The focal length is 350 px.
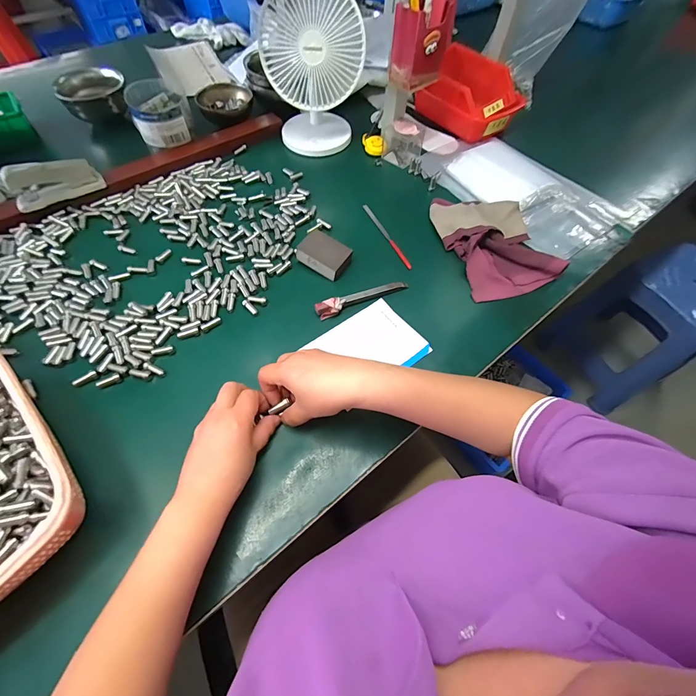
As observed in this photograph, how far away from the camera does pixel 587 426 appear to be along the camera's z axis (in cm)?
29.6

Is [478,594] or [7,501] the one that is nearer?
[478,594]

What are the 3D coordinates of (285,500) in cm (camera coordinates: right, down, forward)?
(-6.4, 15.6, 35.6)

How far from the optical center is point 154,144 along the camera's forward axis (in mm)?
640

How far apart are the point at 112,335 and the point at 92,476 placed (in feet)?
0.58

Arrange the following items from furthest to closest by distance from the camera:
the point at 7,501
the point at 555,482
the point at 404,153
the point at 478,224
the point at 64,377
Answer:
the point at 404,153 > the point at 478,224 > the point at 64,377 > the point at 7,501 > the point at 555,482

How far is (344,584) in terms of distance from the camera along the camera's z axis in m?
0.25

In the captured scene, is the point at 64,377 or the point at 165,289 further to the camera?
the point at 165,289

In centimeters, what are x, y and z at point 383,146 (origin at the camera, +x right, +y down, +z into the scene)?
(6.9, -39.3, 67.8)

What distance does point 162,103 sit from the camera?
0.64 meters

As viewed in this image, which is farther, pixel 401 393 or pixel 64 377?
pixel 64 377

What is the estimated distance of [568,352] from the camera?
122.3 cm

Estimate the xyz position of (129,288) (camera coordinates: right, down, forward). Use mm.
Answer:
(-310, -84, 493)

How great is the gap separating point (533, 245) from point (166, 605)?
0.63 meters

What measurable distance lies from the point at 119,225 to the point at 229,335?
28.7 centimetres

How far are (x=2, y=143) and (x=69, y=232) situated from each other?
0.28m

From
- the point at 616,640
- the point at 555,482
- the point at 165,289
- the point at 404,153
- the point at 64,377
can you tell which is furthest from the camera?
the point at 404,153

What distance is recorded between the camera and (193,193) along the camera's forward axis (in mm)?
594

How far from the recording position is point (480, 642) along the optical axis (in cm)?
18.8

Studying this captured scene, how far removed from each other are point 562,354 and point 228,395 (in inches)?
49.32

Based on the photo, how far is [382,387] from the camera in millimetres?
326

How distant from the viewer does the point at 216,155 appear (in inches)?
25.88

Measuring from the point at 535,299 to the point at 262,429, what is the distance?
0.42 m
